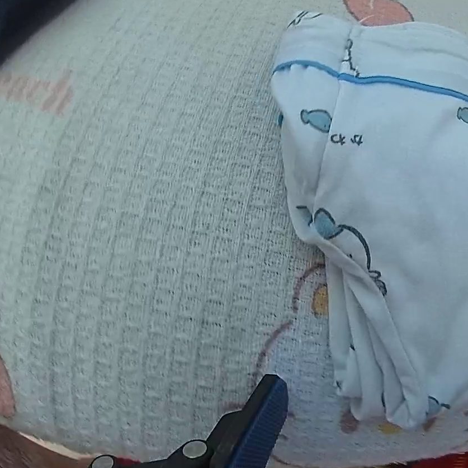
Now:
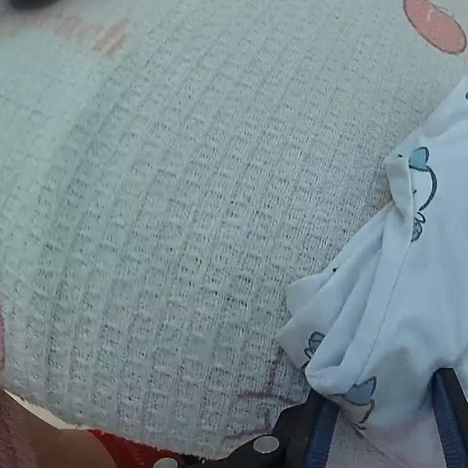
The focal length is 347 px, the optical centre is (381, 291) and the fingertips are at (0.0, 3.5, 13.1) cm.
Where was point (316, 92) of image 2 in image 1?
[259, 106]
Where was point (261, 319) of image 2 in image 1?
[237, 336]
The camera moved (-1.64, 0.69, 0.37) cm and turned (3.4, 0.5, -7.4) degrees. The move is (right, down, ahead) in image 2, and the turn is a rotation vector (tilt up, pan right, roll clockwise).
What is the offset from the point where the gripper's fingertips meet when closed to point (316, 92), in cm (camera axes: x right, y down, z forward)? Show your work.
Same point in image 1: (259, 106)
Lens distortion: too large to triangulate
Depth: about 13.2 cm
Right of the camera: about -2.9 cm
Down from the camera: about -8.7 cm
Offset = (right, down, depth) - fingertips = (-2.9, -8.7, 13.2) - (0.0, 3.5, 13.1) = (-2.9, -12.2, 0.1) cm
Between the fingers? no
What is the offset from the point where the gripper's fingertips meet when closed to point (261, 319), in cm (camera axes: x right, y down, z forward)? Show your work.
Same point in image 1: (237, 336)
Lens distortion: too large to triangulate
Depth: about 11.8 cm
Right of the camera: about -4.3 cm
Down from the camera: about 1.0 cm
Offset = (right, down, depth) - fingertips = (-4.3, 1.0, 11.8) - (0.0, 3.5, 13.1) = (-4.3, -2.5, -1.3) cm
Between the fingers? no
